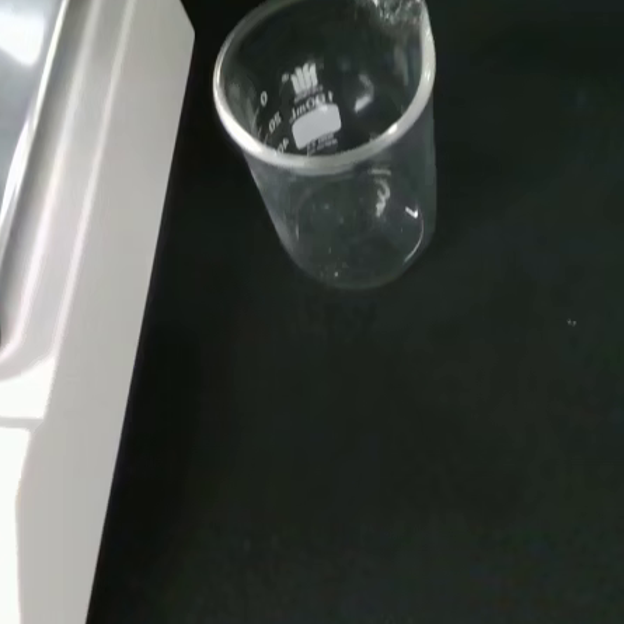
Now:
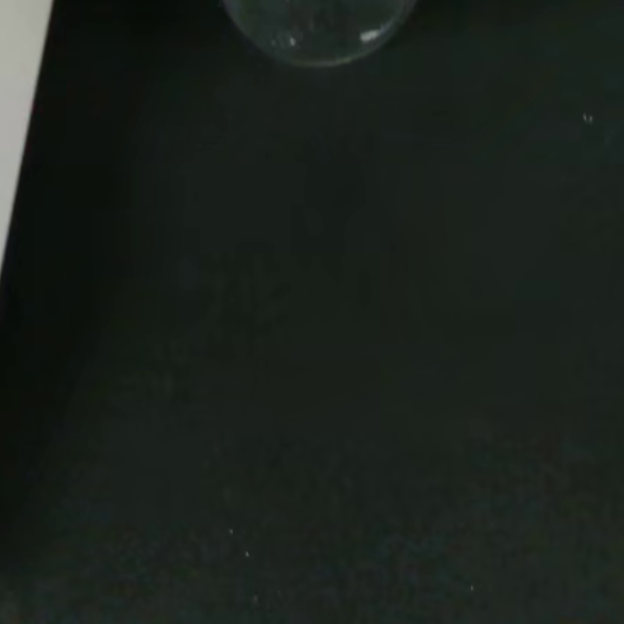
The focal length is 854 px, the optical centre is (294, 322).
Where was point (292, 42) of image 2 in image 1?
[336, 274]
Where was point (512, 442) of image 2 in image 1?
[528, 589]
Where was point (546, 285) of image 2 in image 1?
[548, 456]
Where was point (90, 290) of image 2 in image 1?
[185, 468]
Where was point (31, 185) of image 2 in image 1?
[140, 386]
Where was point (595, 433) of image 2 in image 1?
[596, 580]
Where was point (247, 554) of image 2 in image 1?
out of view
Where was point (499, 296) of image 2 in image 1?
[511, 466]
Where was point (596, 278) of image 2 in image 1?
[589, 450]
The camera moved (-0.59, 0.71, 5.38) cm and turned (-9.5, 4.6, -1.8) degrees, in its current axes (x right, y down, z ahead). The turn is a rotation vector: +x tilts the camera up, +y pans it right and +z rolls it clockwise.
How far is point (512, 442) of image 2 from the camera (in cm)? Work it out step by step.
In image 1: (528, 589)
Lens distortion: small
Corrected for the turn = (528, 589) rotated by (9.5, -4.6, 1.8) degrees = (443, 442)
Parallax in x = 443 - 512 = -69 px
Pixels from centre = 443 - 294 = 149 px
Depth = (focal length · move right - pixels from centre · move ahead) / parallax = (854 · (-0.59) - 149 · 5.38) / (-69) = (-503.86 - 801.62) / (-69) = -1305.48 / (-69) = 18.9 cm
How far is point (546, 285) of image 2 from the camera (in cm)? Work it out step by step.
In image 1: (548, 456)
Lens distortion: small
Corrected for the turn = (548, 456) rotated by (9.5, -4.6, 1.8) degrees = (470, 319)
Parallax in x = 470 - 546 = -76 px
Pixels from centre = 470 - 294 = 176 px
Depth = (focal length · move right - pixels from centre · move ahead) / parallax = (854 · (-0.59) - 176 · 5.38) / (-76) = (-503.86 - 946.88) / (-76) = -1450.74 / (-76) = 19.1 cm
